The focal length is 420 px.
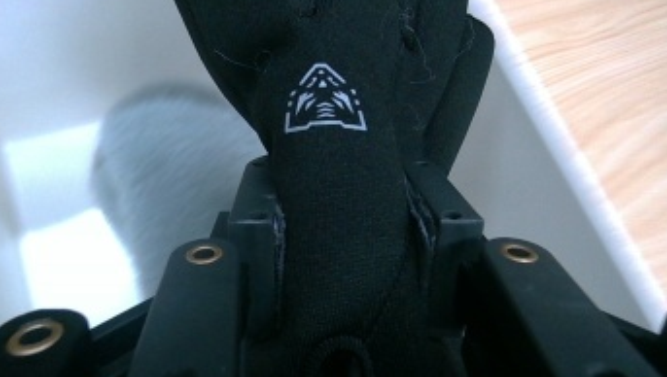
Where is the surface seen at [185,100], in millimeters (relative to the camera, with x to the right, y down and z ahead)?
(-92, -55, 259)

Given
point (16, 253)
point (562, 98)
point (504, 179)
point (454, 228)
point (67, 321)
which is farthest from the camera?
point (562, 98)

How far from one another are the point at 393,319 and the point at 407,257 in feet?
0.041

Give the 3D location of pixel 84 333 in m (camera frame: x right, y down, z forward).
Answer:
(-0.036, 0.021, 0.059)

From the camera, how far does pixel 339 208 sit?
0.084m

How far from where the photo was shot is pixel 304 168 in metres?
0.088

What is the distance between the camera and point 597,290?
0.291 m

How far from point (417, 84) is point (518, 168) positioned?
0.723 feet

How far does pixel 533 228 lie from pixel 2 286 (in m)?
0.321

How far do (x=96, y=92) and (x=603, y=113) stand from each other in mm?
371

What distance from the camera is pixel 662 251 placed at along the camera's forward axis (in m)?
0.314

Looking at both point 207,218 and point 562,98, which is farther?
point 562,98

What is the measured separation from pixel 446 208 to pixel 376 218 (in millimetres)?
14

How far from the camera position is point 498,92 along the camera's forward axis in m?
0.332

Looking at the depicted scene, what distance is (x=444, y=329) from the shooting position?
0.085 metres

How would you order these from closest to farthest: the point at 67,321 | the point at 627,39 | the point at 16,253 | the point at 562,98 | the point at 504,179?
1. the point at 67,321
2. the point at 16,253
3. the point at 504,179
4. the point at 562,98
5. the point at 627,39

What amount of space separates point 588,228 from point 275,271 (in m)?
0.296

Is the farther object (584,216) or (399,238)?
(584,216)

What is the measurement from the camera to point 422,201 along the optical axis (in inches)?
3.48

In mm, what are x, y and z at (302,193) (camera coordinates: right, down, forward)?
(-6, 1, 86)

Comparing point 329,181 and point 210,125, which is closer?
point 329,181

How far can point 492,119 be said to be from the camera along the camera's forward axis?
32.2 centimetres

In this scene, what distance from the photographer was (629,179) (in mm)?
330
